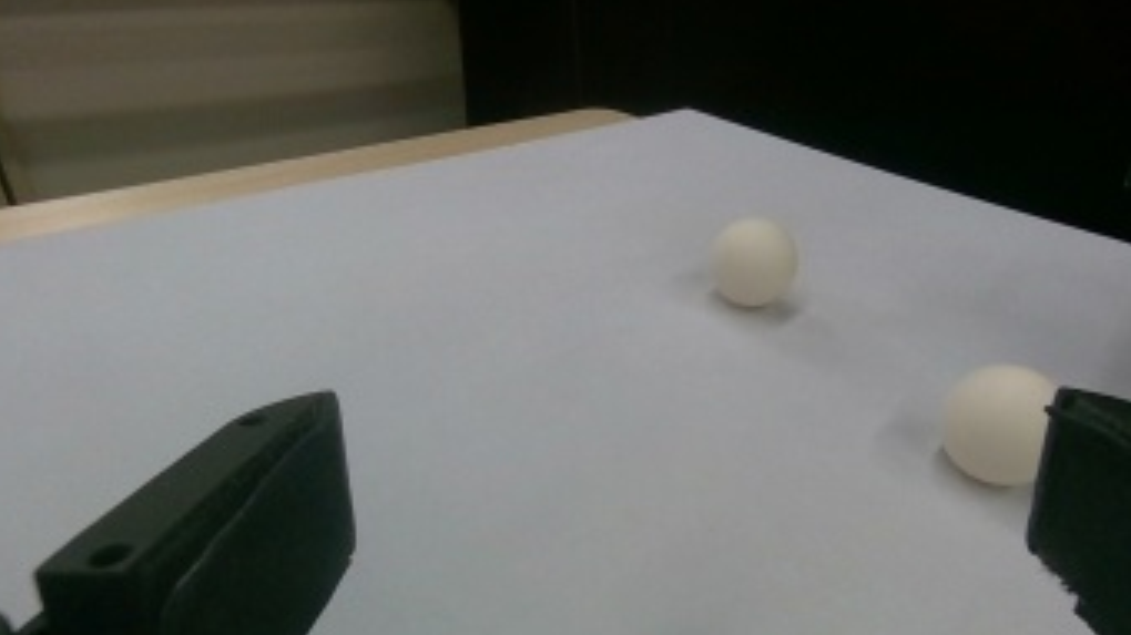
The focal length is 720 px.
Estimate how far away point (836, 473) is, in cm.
24.3
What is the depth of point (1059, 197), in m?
0.773
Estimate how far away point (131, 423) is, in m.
0.230
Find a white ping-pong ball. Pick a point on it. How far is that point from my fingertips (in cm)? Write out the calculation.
Where the fingertips would meet: pixel (677, 420), depth ~ 11.4 cm
White ping-pong ball: pixel (999, 397), depth ~ 22.7 cm
Forward = object depth - fingertip depth = 22.7 - 11.4 = 11.3 cm
Right of the fingertips ~ 11.1 cm
Down from the fingertips ~ 0.0 cm
Total distance = sqrt(forward**2 + right**2 + down**2) = sqrt(11.3**2 + 11.1**2 + 0.0**2) = 15.8 cm
